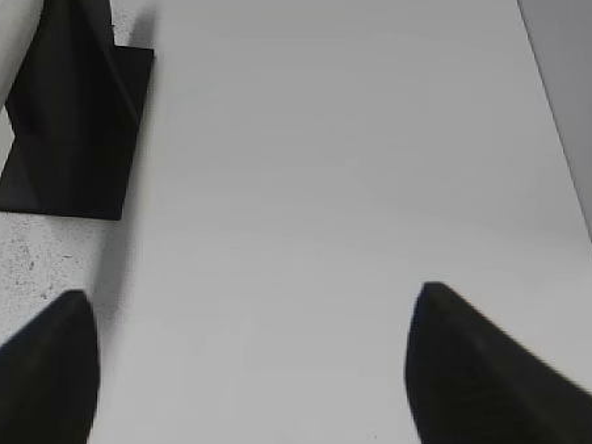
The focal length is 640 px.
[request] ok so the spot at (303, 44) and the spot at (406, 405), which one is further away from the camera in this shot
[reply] The spot at (303, 44).
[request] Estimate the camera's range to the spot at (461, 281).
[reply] 40.4 cm.
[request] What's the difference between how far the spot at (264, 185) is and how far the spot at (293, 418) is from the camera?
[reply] 8.4 cm.
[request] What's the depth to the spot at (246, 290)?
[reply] 38.1 cm.
